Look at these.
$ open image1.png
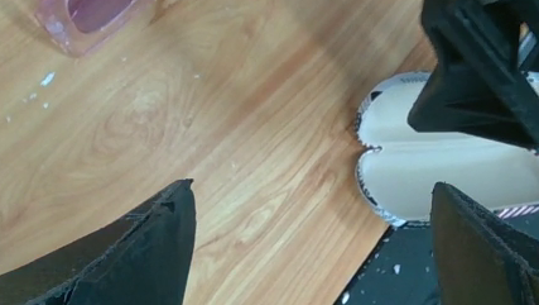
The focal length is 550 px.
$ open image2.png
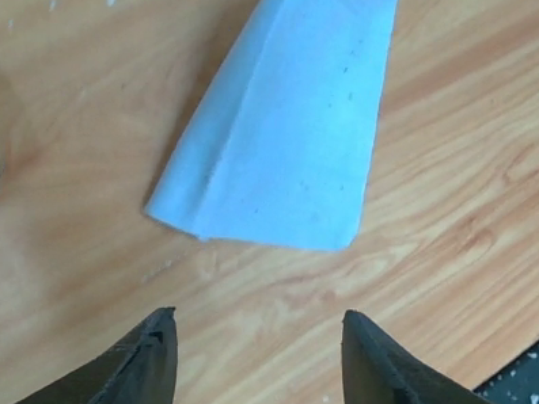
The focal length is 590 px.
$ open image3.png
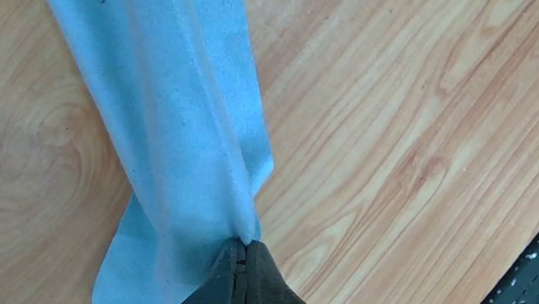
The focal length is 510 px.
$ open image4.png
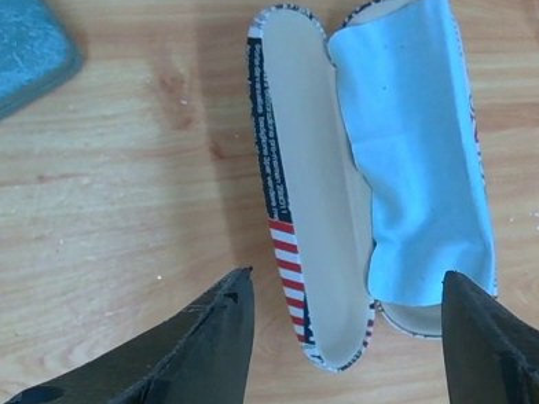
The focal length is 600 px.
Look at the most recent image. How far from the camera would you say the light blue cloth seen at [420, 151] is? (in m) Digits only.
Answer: 0.27
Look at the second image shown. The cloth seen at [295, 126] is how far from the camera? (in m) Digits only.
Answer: 0.22
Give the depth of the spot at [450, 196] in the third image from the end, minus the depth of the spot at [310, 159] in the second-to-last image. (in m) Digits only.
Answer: 0.07
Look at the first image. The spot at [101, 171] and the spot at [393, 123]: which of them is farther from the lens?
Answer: spot at [393, 123]
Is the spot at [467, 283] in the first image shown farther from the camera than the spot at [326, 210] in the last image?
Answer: No.
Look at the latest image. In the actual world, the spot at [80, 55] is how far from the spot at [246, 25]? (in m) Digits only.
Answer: 0.07
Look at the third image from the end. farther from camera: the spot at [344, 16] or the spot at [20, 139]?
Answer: spot at [344, 16]
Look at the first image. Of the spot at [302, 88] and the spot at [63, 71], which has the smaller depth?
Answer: spot at [63, 71]
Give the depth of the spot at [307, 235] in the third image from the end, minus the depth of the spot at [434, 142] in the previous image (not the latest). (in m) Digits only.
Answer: 0.04
